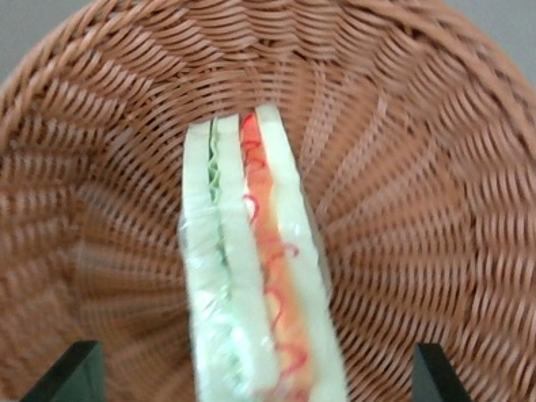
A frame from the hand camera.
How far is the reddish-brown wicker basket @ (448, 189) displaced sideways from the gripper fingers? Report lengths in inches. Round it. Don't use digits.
Four inches to the right
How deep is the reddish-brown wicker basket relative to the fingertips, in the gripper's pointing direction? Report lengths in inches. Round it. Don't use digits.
Five inches
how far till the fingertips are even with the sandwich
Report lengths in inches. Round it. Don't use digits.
One inch
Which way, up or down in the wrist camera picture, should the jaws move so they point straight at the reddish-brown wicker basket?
Up
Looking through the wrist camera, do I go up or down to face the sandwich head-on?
Up
